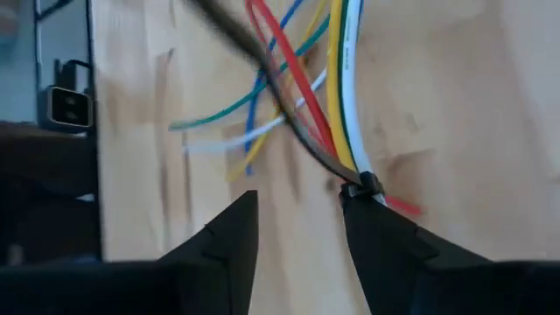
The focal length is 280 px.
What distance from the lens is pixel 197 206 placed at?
27.1cm

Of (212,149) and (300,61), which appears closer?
(300,61)

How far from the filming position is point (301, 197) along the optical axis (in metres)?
0.229

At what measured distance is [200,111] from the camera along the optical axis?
280 millimetres

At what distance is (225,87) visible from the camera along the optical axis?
271mm

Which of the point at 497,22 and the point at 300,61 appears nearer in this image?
the point at 497,22

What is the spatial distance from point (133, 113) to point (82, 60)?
0.411ft

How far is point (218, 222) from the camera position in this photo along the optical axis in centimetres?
7.6

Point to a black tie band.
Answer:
(367, 185)

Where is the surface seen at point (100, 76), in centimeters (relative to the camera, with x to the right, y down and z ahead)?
(-22.5, -10.2, 35.4)

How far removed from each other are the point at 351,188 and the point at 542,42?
0.173 meters

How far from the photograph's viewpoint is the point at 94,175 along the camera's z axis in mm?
339

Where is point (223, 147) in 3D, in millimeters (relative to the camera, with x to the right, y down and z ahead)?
(-52, -9, 265)

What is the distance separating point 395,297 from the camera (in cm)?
6.8

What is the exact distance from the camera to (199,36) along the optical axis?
29.0 cm

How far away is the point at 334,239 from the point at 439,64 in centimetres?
14.5

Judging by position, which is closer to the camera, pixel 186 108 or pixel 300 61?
pixel 300 61

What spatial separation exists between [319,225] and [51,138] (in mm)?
320
